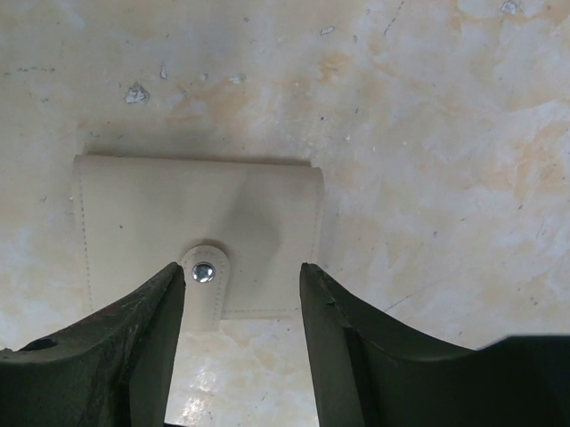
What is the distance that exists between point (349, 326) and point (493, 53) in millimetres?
165

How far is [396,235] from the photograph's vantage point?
208 mm

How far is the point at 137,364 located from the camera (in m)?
0.083

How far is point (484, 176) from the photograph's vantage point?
20.8 cm

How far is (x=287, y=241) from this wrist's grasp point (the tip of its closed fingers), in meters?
0.037

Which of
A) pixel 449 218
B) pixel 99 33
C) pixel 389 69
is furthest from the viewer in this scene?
pixel 449 218

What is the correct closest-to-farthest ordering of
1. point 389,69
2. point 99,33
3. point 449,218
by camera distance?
point 99,33
point 389,69
point 449,218

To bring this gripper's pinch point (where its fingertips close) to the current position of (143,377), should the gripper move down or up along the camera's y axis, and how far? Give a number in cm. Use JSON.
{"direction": "down", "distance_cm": 1.7}

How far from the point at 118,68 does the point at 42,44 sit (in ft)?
0.096

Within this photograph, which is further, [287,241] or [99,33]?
[287,241]

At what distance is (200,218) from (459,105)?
13.4cm

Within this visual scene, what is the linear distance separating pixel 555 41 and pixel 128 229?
217 mm

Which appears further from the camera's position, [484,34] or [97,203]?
[484,34]

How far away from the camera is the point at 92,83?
0.492 ft

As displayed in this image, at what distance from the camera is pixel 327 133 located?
0.181m

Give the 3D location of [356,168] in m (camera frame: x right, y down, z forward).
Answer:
(0.034, -0.022, 0.190)

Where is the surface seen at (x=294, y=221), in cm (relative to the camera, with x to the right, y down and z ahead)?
(0.4, 0.3, 17.7)

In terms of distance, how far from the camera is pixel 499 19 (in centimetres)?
18.2

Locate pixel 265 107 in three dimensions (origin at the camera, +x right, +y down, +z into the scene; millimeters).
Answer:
(-9, -47, 170)

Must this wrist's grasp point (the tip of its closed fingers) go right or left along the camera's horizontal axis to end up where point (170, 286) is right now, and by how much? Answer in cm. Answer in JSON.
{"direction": "left", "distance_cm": 2.0}

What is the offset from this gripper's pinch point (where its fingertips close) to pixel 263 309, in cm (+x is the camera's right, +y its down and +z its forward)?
(0.5, 2.6, 4.2)

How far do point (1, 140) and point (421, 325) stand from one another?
0.767 ft

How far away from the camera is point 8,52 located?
0.140 meters

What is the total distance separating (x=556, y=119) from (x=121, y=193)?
0.217 m

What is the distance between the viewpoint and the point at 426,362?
0.154 ft

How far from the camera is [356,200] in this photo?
0.195 meters
